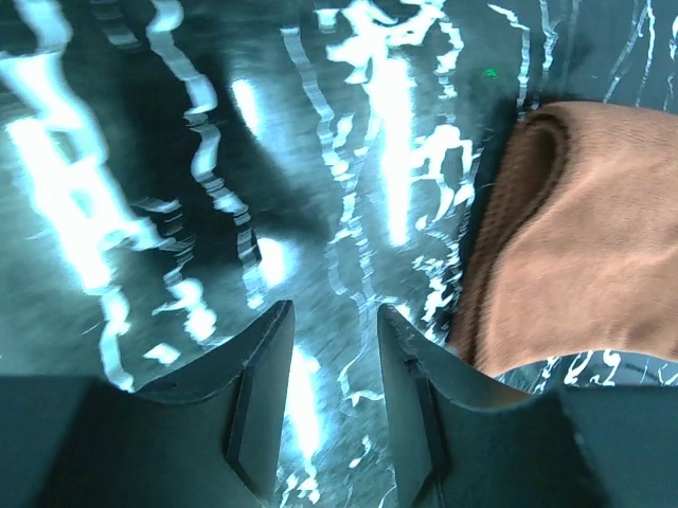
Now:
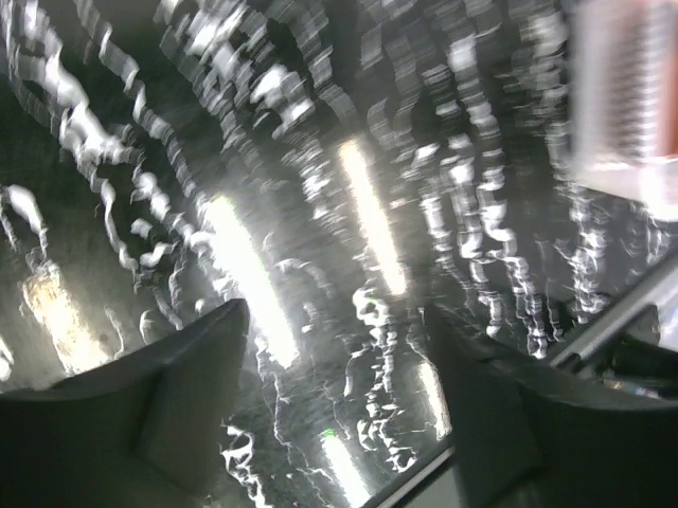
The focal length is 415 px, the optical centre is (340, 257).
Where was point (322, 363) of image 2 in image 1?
[359, 493]
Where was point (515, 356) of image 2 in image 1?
on the gripper
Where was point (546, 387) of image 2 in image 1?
on the gripper
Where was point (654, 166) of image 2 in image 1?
out of view
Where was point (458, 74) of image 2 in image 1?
out of view
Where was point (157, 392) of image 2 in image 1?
on the gripper
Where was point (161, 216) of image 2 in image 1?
[201, 337]
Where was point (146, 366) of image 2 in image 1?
on the gripper
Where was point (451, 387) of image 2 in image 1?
on the gripper
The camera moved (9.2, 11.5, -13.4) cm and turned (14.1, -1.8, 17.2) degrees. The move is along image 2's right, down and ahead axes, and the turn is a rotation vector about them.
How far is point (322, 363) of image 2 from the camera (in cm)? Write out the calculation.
Same point in image 1: (359, 493)
Lens distortion: small
Without the rotation = (359, 493) rotated by (-14.1, 1.8, -17.2) degrees = (477, 631)
Parallax in y = 631 − 363 = 268 px
Pixels from centre = 631 − 257 = 374 px
Depth = (focal length × move down − pixels from centre × move ahead) / parallax = (415 × 11.5 − 374 × (-13.4)) / 268 = (4772.5 − (-5011.6)) / 268 = 9784.1 / 268 = 36.5 cm
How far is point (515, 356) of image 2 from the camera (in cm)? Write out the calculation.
Same point in image 1: it moves with the camera, so can't triangulate
Depth ≈ 9.4 cm
